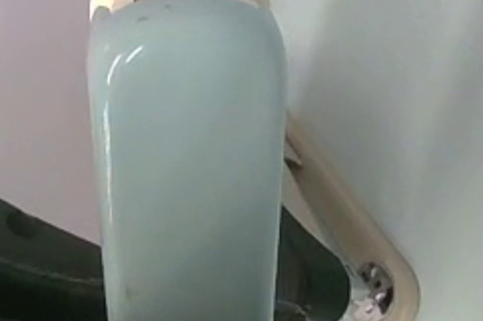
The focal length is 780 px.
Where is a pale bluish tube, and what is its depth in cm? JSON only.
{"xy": [186, 66], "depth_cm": 9.9}
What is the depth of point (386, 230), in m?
0.364
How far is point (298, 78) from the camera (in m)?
0.430
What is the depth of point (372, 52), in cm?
38.2
